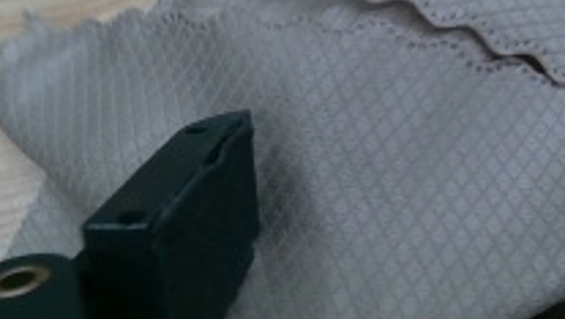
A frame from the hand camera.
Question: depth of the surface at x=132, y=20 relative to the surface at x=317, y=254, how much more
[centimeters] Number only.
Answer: 3

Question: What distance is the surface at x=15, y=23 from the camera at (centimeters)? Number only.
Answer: 16

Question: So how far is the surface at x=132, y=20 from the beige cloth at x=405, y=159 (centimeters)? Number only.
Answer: 7

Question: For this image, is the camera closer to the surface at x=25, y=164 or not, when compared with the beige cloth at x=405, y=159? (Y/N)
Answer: N.

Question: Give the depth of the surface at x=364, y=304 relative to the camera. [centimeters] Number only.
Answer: 9

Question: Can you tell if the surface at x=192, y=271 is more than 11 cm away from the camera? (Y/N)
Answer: N.

